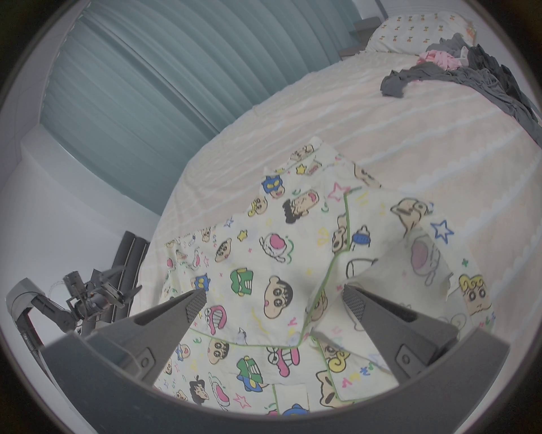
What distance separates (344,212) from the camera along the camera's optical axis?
0.522 feet

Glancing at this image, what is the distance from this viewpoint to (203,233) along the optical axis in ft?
1.114

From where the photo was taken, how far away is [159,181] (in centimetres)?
153.0

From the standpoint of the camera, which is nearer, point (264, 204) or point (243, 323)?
point (243, 323)

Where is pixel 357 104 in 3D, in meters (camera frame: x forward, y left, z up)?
(0.272, -0.214, 0.278)

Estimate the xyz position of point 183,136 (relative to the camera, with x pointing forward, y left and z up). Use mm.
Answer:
(1192, 862, 788)

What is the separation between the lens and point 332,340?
0.106 m

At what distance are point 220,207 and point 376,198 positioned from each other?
0.339 metres

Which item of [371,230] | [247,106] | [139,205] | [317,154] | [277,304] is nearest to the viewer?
[371,230]

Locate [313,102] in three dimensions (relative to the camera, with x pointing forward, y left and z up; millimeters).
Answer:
(387, -139, 370)

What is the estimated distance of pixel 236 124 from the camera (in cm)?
85.6

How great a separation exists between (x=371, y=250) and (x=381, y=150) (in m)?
0.174

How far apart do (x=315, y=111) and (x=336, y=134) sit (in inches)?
6.24

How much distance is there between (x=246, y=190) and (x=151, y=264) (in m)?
0.565

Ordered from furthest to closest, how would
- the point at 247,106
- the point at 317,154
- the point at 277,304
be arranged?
1. the point at 247,106
2. the point at 317,154
3. the point at 277,304

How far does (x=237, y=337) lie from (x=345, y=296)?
0.159 m

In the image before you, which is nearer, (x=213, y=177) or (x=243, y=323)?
(x=243, y=323)

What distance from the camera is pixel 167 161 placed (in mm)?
1361

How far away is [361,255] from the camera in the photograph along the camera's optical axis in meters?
0.119

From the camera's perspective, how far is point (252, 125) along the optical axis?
1.987 feet

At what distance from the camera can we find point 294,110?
429mm

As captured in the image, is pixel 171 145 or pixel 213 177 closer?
pixel 213 177

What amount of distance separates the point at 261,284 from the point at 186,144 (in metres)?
1.593
